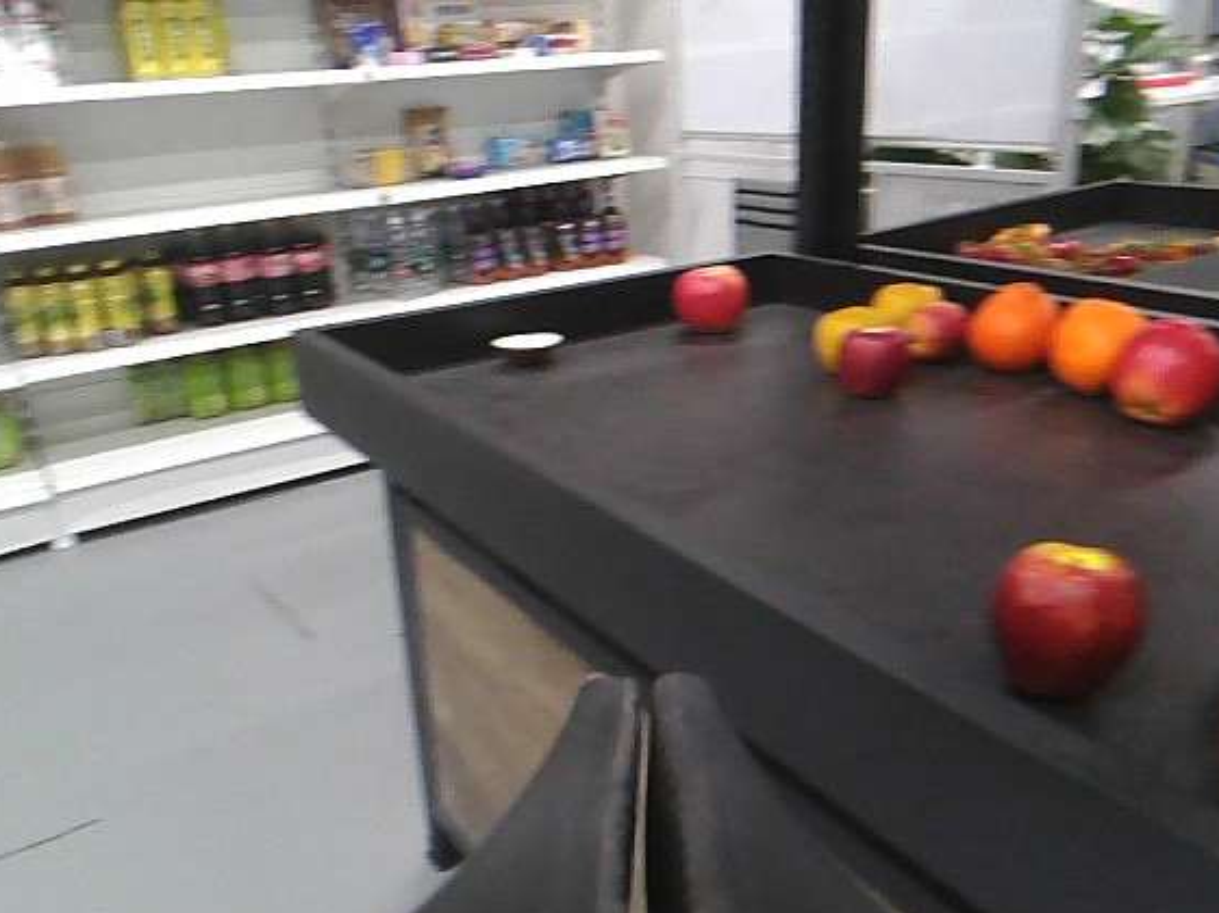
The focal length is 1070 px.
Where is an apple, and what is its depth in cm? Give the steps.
Location: (1070, 603)
Opposite edges: (1069, 544), (1069, 698)
Size in pixels = 698 - 544 = 154 px
Actual size: about 8.0 cm
Depth = focal length * actual size / size in pixels = 1070 * 8.0 / 154 = 55.6 cm
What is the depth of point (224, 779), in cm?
170.7
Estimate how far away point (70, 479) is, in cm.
262.0
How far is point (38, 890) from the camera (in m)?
1.497
